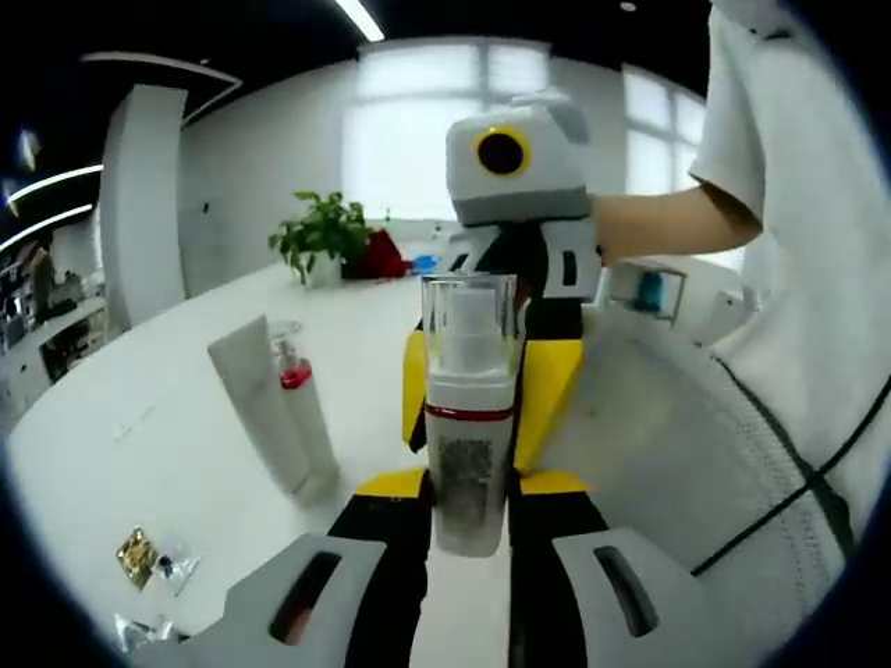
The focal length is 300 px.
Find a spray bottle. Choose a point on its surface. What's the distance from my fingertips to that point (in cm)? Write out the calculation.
Where the fingertips would meet: at (445, 445), depth ≈ 12.4 cm
Spray bottle: at (471, 347), depth ≈ 8.8 cm
Ahead = object depth - fingertip depth = 8.8 - 12.4 = -3.6 cm
Right of the fingertips ≈ 0.8 cm
Down from the fingertips ≈ -4.6 cm
Straight-line distance = √(ahead² + right² + down²) = √((-3.6)² + 0.8² + (-4.6)²) = 5.9 cm
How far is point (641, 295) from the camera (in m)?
2.284
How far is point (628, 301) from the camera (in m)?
2.338
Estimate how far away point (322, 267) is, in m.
0.950
